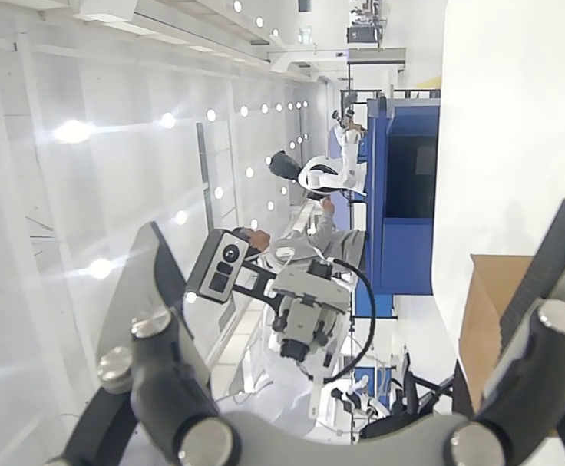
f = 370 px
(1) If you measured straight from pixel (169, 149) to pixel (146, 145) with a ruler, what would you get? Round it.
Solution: 38 centimetres.
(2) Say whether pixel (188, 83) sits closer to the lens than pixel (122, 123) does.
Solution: No.
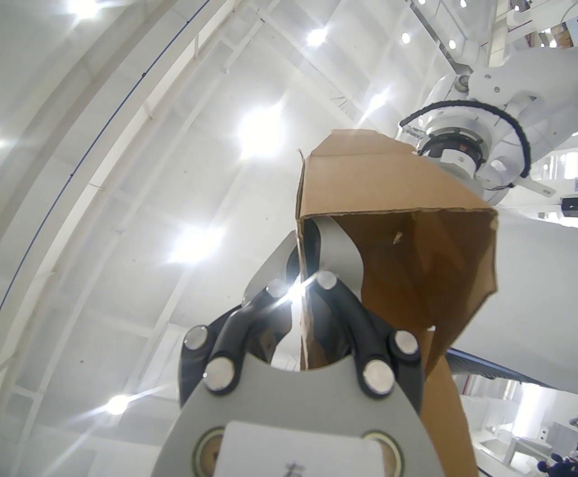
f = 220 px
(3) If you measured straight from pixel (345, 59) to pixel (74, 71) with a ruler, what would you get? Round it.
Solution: 464 centimetres.
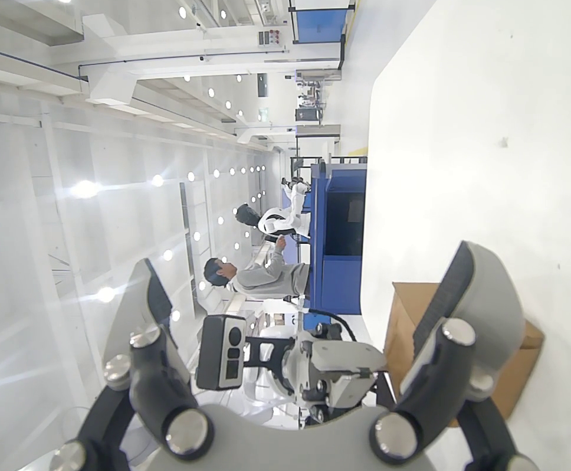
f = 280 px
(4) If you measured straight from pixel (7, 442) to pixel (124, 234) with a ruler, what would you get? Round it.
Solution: 310 centimetres.
